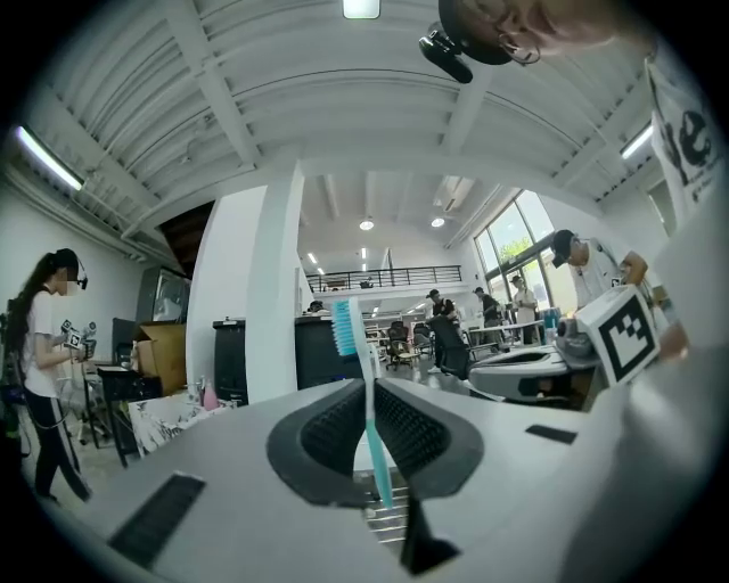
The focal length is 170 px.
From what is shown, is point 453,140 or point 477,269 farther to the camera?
point 477,269

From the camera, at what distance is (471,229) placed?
236.21 inches

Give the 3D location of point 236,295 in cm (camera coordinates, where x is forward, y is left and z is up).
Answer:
(159.0, 140.0, -4.1)

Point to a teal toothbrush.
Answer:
(373, 438)

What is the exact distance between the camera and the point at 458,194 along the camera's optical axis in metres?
4.969

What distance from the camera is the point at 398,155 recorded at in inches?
51.29

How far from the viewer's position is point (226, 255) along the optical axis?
150.7 centimetres

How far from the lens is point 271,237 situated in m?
1.005

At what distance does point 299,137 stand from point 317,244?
18.461 feet

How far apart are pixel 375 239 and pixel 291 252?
611.3 centimetres

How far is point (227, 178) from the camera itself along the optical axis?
1.233m

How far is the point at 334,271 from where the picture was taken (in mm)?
7068

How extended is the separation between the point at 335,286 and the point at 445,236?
211.40 inches

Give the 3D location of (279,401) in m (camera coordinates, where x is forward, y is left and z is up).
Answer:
(0.070, 0.042, -0.053)

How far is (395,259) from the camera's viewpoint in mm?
7015

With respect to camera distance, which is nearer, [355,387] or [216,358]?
[355,387]

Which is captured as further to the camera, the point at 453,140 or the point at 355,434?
the point at 453,140

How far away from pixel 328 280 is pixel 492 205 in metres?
6.678
